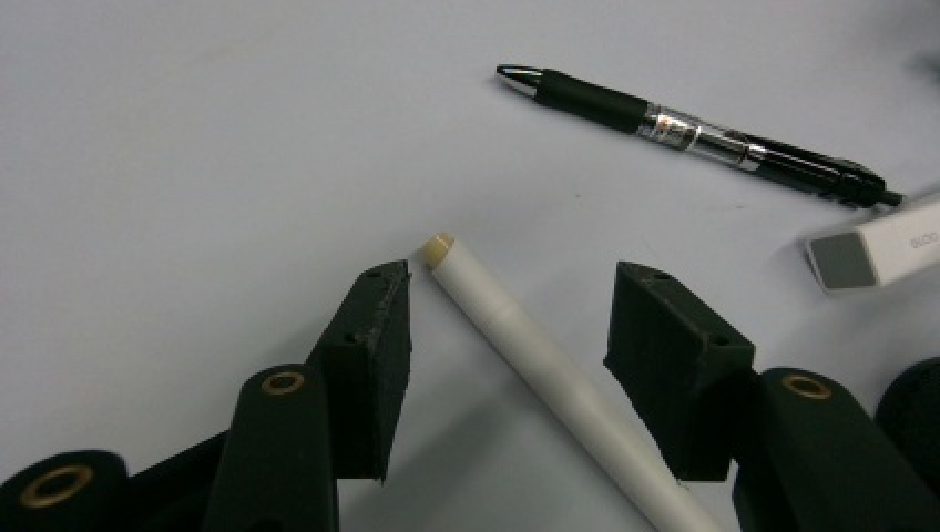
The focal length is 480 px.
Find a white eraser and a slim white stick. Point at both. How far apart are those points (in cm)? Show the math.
White eraser: at (881, 247), depth ≈ 14.0 cm
Slim white stick: at (533, 357), depth ≈ 13.1 cm
Gap across the image ≈ 10.8 cm
Depth gap = 14.0 - 13.1 = 0.9 cm
Total distance = sqrt(gap across the image^2 + depth gap^2) = sqrt(10.8^2 + 0.9^2) = 10.8 cm
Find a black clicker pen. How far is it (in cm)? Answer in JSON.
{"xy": [692, 134], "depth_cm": 16.7}
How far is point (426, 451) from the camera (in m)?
0.13
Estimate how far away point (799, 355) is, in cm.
14.8
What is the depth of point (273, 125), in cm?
16.3
